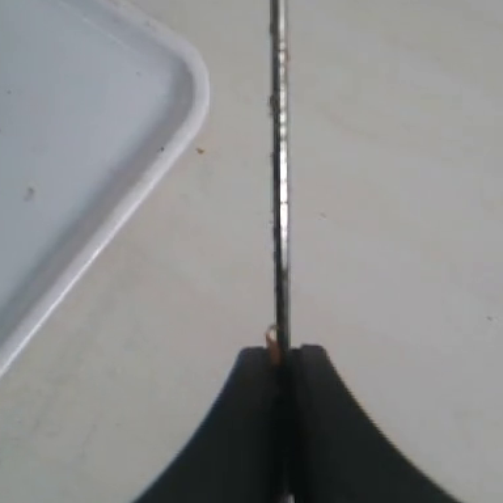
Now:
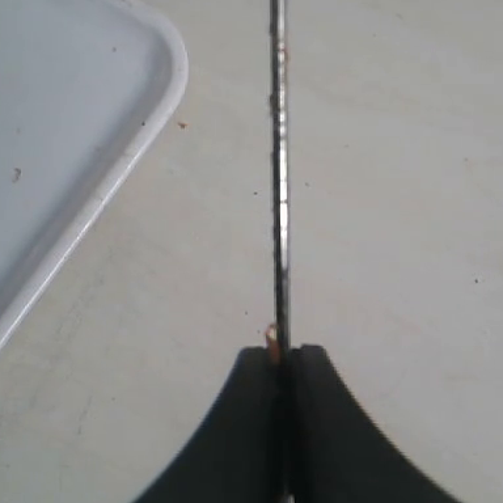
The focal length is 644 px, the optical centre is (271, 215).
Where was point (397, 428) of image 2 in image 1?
hidden
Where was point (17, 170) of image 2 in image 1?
[30, 190]
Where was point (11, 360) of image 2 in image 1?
[15, 383]
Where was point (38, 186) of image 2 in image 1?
[52, 206]
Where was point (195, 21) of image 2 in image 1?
[218, 48]
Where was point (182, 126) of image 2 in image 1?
[200, 152]
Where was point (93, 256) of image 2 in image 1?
[105, 279]
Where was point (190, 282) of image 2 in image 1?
[202, 310]
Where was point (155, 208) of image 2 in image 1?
[169, 234]
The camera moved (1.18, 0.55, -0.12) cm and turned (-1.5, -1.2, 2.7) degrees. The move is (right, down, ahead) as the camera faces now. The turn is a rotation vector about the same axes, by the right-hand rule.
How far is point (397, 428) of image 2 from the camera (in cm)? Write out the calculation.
Same point in image 1: hidden, so can't triangulate
Depth by eye ≈ 23.3 cm
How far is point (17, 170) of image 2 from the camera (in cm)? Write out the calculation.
Same point in image 1: (30, 190)
Lens distortion: small
With the camera's turn undone = (30, 190) rotated by (1.5, 1.2, -2.7) degrees = (44, 184)
Disparity in x = 44 - 17 = 27 px
Pixels from centre = 44 - 271 = -227 px
Depth = (focal length · move right - pixels from centre · move ahead) / disparity = (644 · 1.18 - (-227) · (-0.12)) / 27 = (759.92 - 27.24) / 27 = 732.68 / 27 = 27.1 cm
